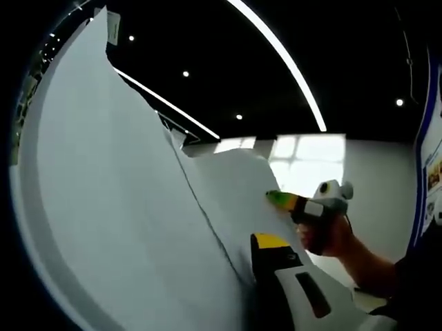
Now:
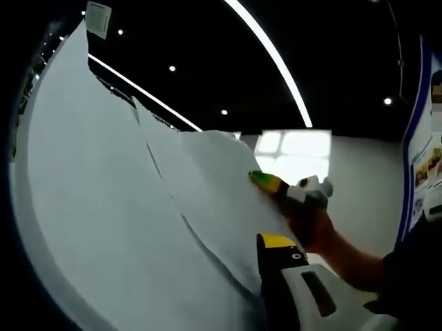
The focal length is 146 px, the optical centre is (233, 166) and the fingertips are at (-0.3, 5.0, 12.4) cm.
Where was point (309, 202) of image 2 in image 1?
[327, 212]
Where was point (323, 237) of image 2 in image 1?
[343, 240]
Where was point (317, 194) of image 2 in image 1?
[334, 203]
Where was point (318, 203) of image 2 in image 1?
[335, 210]
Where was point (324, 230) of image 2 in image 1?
[342, 234]
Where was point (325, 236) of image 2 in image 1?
[343, 241]
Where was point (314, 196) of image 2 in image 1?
[331, 207]
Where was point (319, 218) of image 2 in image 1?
[337, 224]
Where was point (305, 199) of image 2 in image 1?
[323, 211]
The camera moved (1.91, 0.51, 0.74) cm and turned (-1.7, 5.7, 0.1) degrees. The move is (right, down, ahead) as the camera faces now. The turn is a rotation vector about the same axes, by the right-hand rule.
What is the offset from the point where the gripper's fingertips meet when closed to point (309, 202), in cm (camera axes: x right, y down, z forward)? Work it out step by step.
Same point in image 1: (327, 212)
Lens distortion: too large to triangulate
Depth by eye ≈ 19.6 cm
Right of the camera ≈ 11.5 cm
Down from the camera ≈ 5.4 cm
From the fingertips = (right, down, depth) - fingertips = (11.5, 5.4, 19.6) - (-0.3, 5.0, 12.4) = (11.8, 0.4, 7.2) cm
Would closing now pinch that exact spot? no
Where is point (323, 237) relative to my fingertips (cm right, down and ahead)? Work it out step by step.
Same point in image 1: (343, 240)
Lens distortion: too large to triangulate
Depth by eye ≈ 19.7 cm
Right of the camera ≈ 15.8 cm
Down from the camera ≈ 12.4 cm
From the fingertips = (right, down, depth) - fingertips = (15.8, 12.4, 19.7) - (-0.3, 5.0, 12.4) = (16.1, 7.4, 7.3) cm
Would closing now pinch that exact spot? no
